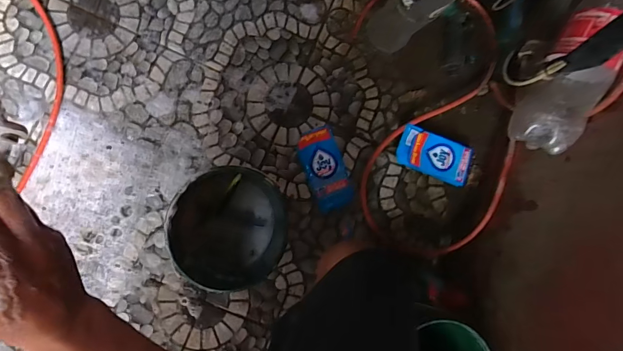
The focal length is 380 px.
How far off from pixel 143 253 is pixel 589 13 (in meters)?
0.791

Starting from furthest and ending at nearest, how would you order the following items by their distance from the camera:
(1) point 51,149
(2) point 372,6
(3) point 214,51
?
(2) point 372,6, (3) point 214,51, (1) point 51,149

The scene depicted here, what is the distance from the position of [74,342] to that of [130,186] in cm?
40.8

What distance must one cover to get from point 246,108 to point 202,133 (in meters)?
0.096

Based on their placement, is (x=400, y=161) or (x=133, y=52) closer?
(x=133, y=52)

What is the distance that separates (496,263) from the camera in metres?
0.678

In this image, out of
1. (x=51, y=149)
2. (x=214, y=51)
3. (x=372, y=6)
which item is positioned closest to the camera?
(x=51, y=149)

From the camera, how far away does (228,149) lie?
696 millimetres

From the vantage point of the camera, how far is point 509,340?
58.5 centimetres

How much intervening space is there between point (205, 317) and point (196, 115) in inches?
14.60

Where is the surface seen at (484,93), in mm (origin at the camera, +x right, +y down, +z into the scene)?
(348, -169, 821)

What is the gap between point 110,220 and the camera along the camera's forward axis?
0.626 m

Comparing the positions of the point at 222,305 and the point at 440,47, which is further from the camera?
the point at 440,47

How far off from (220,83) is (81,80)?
251 millimetres

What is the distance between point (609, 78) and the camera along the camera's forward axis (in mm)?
596

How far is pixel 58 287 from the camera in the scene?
0.267 meters

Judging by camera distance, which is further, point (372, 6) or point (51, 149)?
point (372, 6)

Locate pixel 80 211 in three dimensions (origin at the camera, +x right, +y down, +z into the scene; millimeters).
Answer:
(-407, 63, 612)

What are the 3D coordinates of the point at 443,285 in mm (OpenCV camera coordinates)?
(219, 185, 669)

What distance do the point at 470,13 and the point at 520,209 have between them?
1.437ft

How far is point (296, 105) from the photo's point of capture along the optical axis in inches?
28.97

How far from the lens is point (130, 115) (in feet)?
2.133

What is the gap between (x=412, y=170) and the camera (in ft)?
2.582
